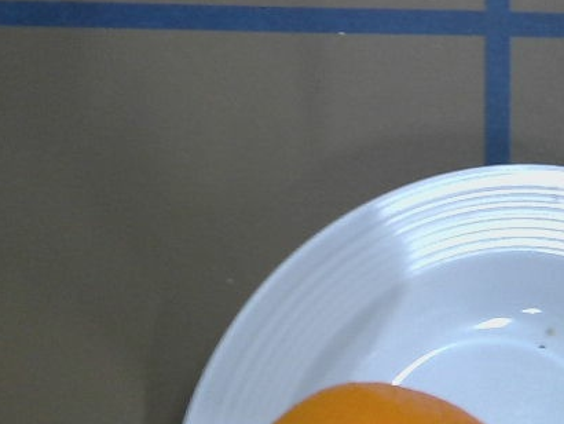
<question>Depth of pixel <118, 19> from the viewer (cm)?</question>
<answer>~24.8 cm</answer>
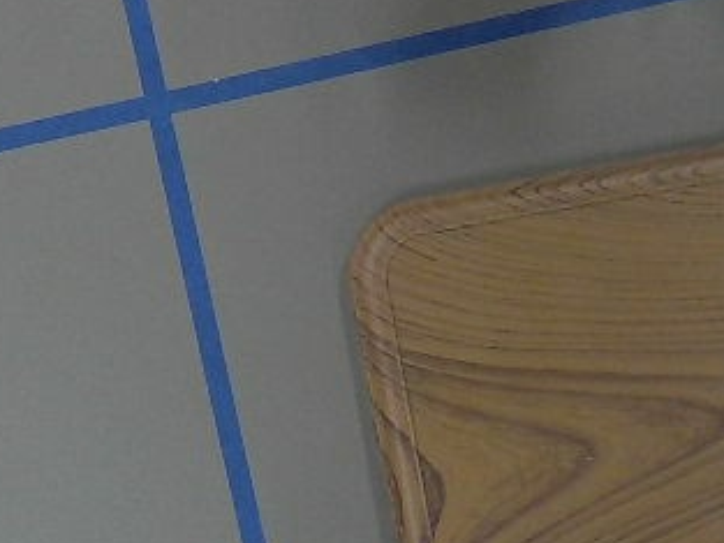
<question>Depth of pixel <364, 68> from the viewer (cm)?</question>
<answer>~46.2 cm</answer>
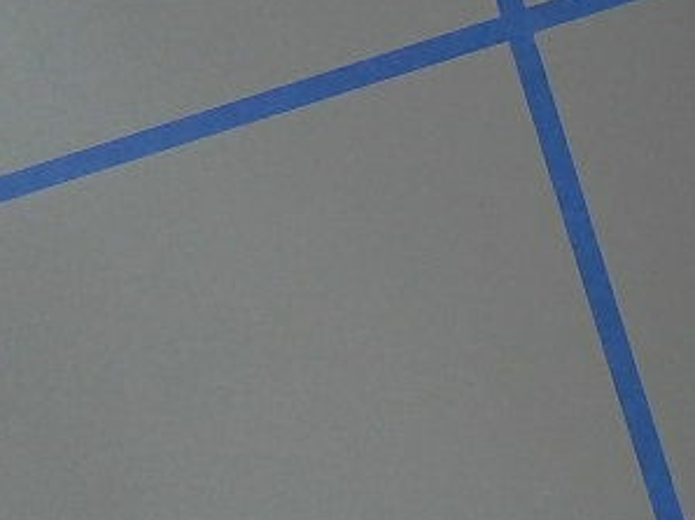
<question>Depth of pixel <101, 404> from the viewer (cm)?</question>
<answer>~44.3 cm</answer>
